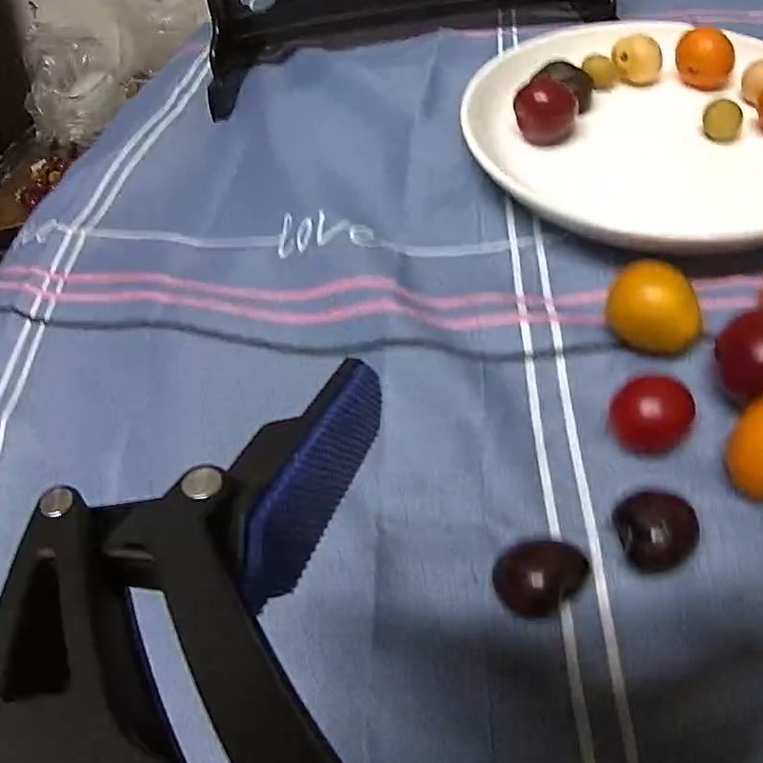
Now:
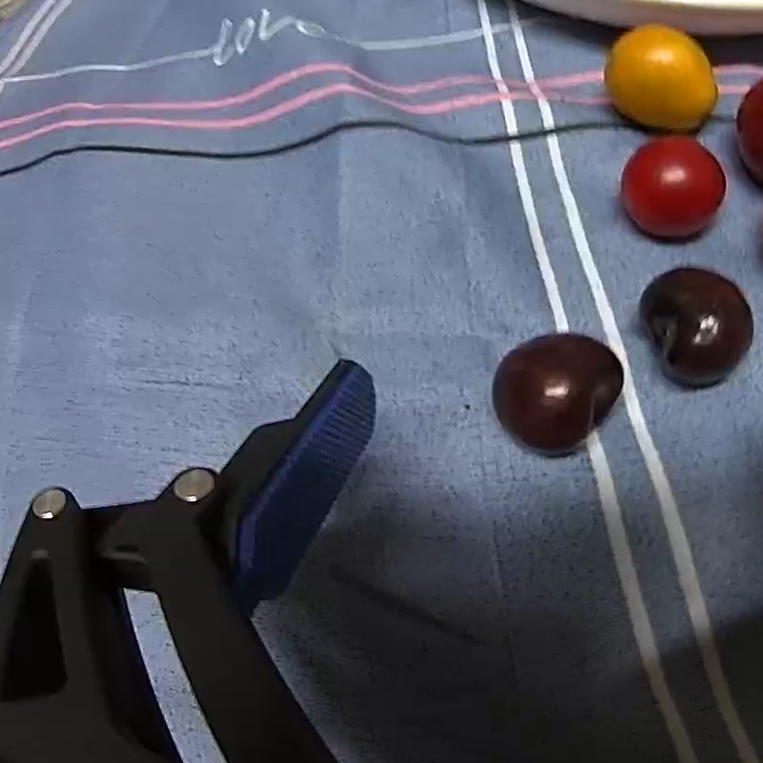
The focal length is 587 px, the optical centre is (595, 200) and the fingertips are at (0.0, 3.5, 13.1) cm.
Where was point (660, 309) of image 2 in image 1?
[624, 520]
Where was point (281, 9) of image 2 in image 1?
[335, 210]
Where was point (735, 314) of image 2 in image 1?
[684, 527]
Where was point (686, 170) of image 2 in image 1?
[660, 402]
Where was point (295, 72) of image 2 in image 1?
[348, 282]
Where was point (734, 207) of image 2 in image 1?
[705, 423]
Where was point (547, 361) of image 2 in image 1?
[530, 561]
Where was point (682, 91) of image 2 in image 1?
[667, 326]
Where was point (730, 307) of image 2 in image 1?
[679, 522]
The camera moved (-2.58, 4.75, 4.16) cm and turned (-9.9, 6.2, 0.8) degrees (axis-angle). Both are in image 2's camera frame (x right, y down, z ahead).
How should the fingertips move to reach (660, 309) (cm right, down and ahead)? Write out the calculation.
Same point in image 1: (624, 520)
Lens distortion: large, but it has little effect on this depth
Corrected for the turn = (624, 520) rotated by (9.9, -6.2, -0.8) degrees = (564, 399)
Shift in x = 564 - 660 = -96 px
Pixels from centre = 564 - 595 = -31 px
Depth = (focal length * move right - pixels from centre * move ahead) / shift = (587 * (-2.58) - (-31) * 4.16) / (-96) = (-1514.46 - (-128.96)) / (-96) = -1385.5 / (-96) = 14.4 cm
Right of the camera = (x - centre x) * depth / focal length = (660 - 595) * 14.4 / 587 = 1.6 cm
Down from the camera = (y - centre y) * depth / focal length = (309 - 200) * 14.4 / 587 = 2.7 cm
Offset = (right, down, depth) - fingertips = (1.6, 2.7, 14.4) - (0.0, 3.5, 13.1) = (1.6, -0.8, 1.3) cm
If I closed now, would that point be between the fingertips? maybe
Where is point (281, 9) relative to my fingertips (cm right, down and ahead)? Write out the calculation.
Same point in image 1: (335, 210)
Lens distortion: too large to triangulate
Depth by eye: about 24.4 cm
Right of the camera: about -15.2 cm
Down from the camera: about -9.2 cm
Offset = (right, down, depth) - fingertips = (-15.2, -9.2, 24.4) - (0.0, 3.5, 13.1) = (-15.2, -12.7, 11.3) cm
If I closed now, would that point be between the fingertips? no
